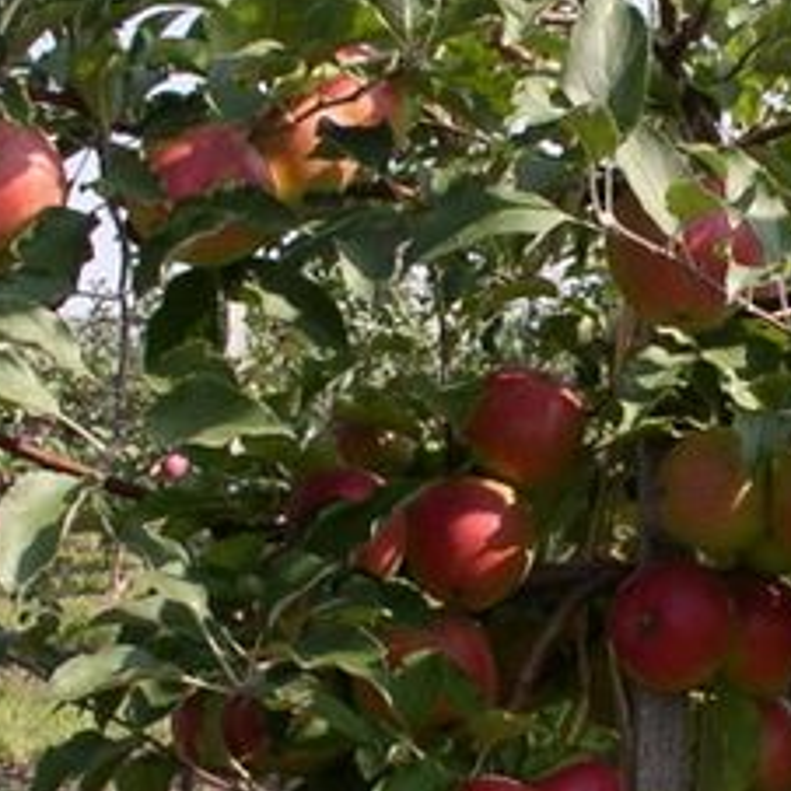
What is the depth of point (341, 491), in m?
1.228
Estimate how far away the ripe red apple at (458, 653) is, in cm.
119.9
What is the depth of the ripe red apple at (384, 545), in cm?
120.6
